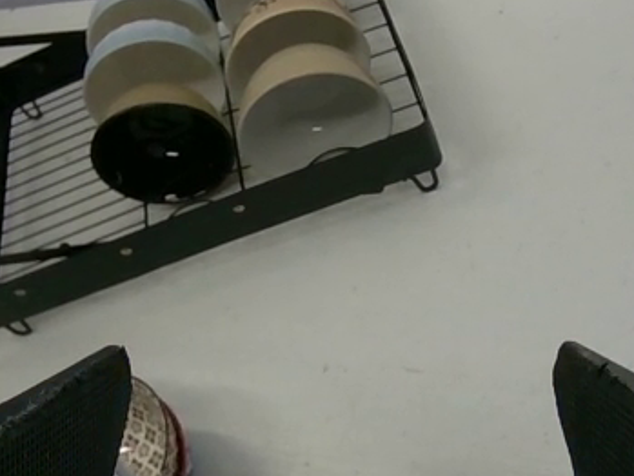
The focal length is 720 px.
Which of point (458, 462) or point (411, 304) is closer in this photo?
point (458, 462)

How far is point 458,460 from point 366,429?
65 millimetres

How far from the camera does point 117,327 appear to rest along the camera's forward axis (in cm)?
58.5

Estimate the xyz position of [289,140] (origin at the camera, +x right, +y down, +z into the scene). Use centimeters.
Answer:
(-2.0, -7.3, 54.3)

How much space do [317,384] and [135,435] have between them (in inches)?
5.12

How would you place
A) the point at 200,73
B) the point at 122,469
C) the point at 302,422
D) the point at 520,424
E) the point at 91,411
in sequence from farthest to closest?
1. the point at 200,73
2. the point at 302,422
3. the point at 520,424
4. the point at 122,469
5. the point at 91,411

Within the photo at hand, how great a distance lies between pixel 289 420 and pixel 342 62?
9.92 inches

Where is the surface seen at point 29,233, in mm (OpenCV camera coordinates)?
(-265, -4, 672)

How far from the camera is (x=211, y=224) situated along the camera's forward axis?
1.789 ft

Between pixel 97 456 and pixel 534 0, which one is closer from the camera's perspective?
pixel 97 456

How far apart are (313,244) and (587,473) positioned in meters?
0.443

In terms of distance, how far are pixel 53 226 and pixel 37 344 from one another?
4.58 inches

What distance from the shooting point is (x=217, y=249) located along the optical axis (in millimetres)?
593

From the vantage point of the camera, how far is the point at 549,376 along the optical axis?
44.4cm

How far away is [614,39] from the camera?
57.2 cm

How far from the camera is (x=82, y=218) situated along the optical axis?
66.0 cm

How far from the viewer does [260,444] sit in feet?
1.600

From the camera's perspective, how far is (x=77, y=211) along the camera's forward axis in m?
0.666

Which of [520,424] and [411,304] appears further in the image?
[411,304]

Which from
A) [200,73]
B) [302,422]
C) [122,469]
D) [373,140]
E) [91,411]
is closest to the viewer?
[91,411]

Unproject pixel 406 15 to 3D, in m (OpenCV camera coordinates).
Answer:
(0.083, -0.207, 0.668)

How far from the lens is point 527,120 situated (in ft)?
1.828
